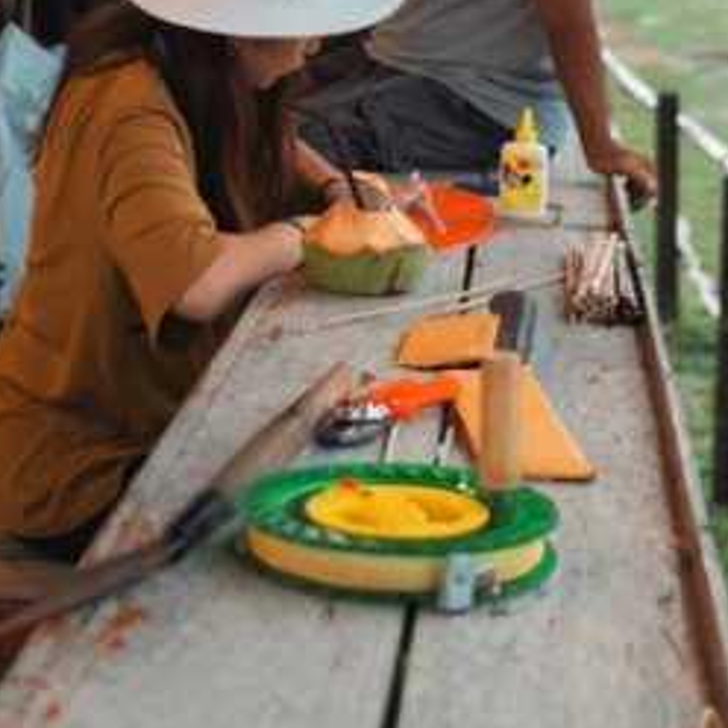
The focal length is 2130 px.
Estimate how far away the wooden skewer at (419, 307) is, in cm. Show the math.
Edges: (279, 331), (557, 284)
True span ≈ 29.6 cm
Apparent span = √((557 - 279)² + (331 - 284)²) = 282 px
Depth = focal length × true span / apparent span = 2130 × 29.6 / 282 = 223.6 cm
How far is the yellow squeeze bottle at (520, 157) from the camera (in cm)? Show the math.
Edges: (527, 109), (522, 220)
True span ≈ 14.4 cm
Apparent span = √((527 - 522)² + (220 - 109)²) = 111 px
Depth = focal length × true span / apparent span = 2130 × 14.4 / 111 = 276.3 cm
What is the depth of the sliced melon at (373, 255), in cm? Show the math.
Edges: (303, 249), (429, 249)
True span ≈ 13.5 cm
Apparent span = 429 - 303 = 126 px
Depth = focal length × true span / apparent span = 2130 × 13.5 / 126 = 228.2 cm
